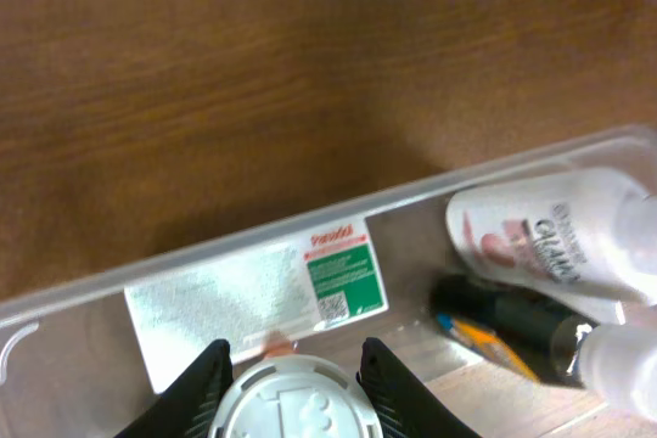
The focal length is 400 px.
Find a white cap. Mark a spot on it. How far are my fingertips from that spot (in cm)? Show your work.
Where the fingertips would meet: at (295, 359), depth ~ 9.5 cm
White cap: at (633, 365), depth ~ 13.3 cm
Forward = object depth - fingertip depth = 13.3 - 9.5 = 3.8 cm
Right of the fingertips ~ 11.5 cm
Down from the fingertips ~ 1.6 cm
Distance = sqrt(forward**2 + right**2 + down**2) = sqrt(3.8**2 + 11.5**2 + 1.6**2) = 12.2 cm
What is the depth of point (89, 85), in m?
0.206
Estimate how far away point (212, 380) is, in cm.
7.4
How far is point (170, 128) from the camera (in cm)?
21.4
